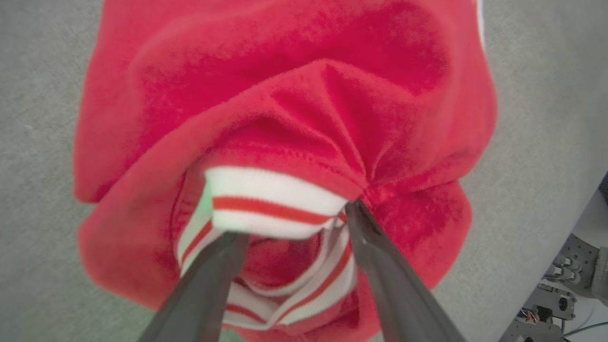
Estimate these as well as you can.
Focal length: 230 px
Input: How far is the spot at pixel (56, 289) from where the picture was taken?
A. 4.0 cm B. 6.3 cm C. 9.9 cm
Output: C.
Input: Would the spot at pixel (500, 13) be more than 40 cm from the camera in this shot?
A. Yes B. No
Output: B.
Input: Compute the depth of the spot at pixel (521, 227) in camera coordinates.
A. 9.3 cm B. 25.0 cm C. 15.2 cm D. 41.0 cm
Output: C.
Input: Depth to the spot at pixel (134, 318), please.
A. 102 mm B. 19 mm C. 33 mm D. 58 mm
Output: A.
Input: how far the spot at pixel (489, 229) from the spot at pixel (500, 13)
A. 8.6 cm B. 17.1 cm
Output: B.
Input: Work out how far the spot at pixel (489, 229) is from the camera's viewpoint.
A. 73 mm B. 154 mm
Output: B.
